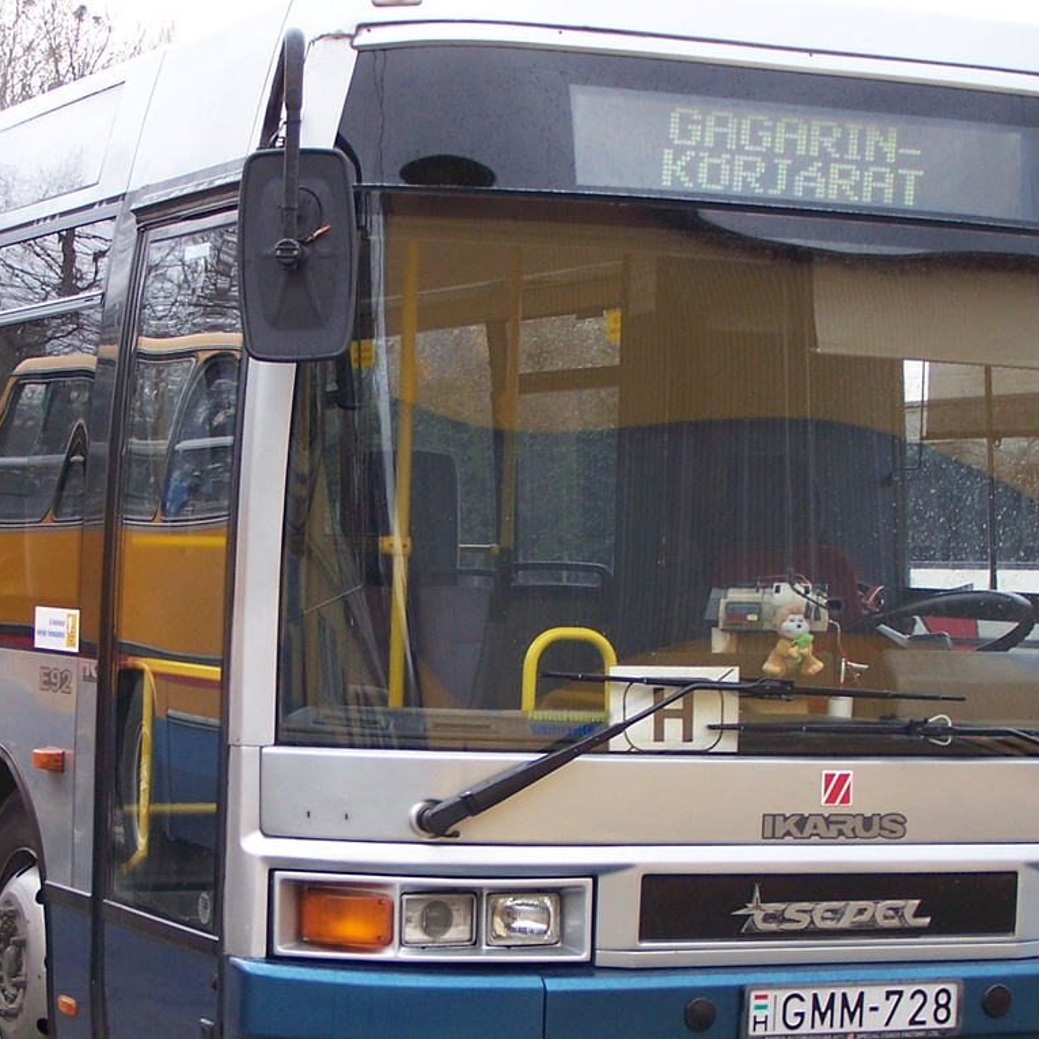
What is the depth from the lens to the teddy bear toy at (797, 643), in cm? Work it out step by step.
Edge pixels: (791, 608), (791, 677)
Physical span across the line of sight: about 15.9 cm
Span in pixels = 677 - 608 = 69 px
Focal length: about 2430 px
Distance from the camera = focal length * physical span / span in pixels = 2430 * 15.9 / 69 = 560.0 cm
